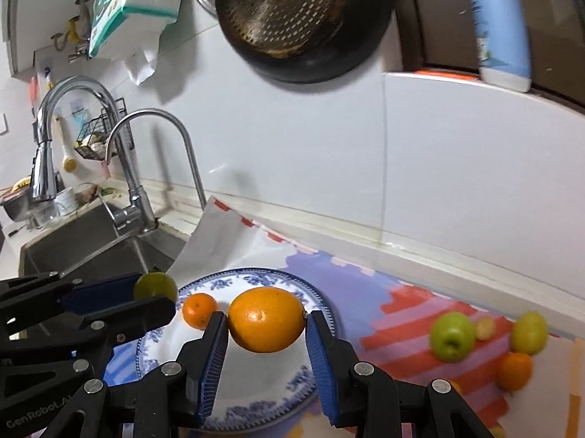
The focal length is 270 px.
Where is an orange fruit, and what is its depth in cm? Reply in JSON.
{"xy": [266, 316], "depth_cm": 11.1}
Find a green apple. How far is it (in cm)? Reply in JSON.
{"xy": [452, 336], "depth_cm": 18.9}
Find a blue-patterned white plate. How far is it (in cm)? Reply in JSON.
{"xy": [261, 389], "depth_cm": 21.6}
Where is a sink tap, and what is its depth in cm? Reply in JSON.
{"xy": [44, 189], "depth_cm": 29.2}
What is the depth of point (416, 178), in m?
0.245
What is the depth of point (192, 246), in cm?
36.0
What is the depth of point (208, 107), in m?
0.394
